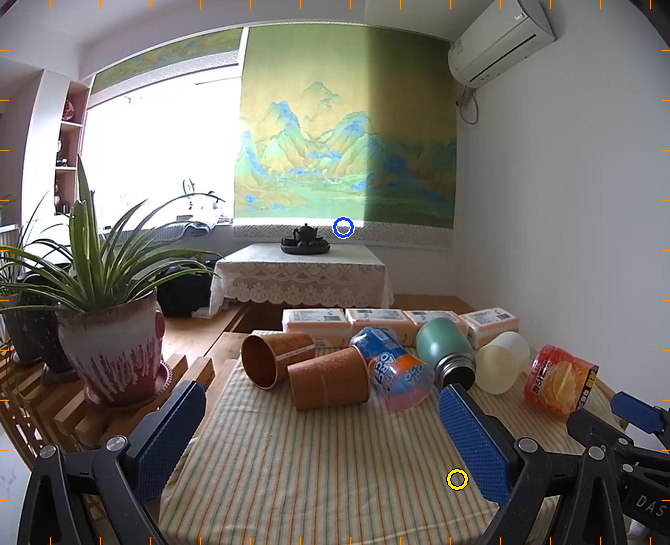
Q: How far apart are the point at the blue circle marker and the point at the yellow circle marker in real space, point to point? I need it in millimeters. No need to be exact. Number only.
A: 1685
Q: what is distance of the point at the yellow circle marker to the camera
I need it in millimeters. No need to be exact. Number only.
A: 203
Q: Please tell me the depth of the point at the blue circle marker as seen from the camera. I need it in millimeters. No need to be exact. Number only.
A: 1814
